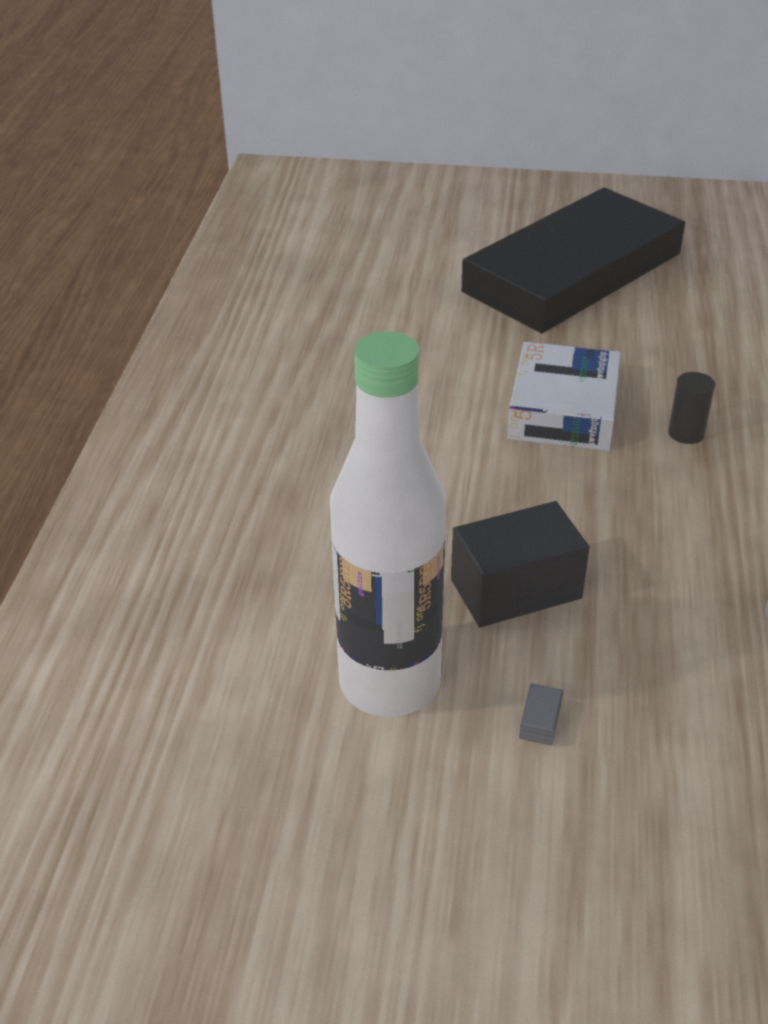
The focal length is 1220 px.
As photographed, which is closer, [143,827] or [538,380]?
[143,827]

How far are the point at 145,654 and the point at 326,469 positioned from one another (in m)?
0.20

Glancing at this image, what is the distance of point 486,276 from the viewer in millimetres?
1007

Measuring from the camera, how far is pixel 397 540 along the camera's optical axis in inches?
23.88

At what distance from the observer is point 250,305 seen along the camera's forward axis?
3.375 feet

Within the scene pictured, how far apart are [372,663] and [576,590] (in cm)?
15.8

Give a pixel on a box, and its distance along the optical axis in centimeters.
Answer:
(564,396), 87.9 centimeters

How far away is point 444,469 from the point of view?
863mm

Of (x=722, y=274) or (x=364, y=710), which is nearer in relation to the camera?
(x=364, y=710)

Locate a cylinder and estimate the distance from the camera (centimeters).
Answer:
(691, 407), 86.1 centimeters

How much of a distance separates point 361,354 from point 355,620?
159mm

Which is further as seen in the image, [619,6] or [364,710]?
[619,6]

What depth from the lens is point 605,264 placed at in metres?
1.01

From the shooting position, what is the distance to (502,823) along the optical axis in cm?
64.3

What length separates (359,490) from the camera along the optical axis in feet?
1.97

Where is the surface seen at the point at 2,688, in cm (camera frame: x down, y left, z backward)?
(10.4, 22.4, -71.6)

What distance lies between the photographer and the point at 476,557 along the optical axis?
28.60 inches

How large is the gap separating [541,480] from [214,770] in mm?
319

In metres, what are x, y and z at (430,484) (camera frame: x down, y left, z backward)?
(-0.014, -0.023, -0.609)
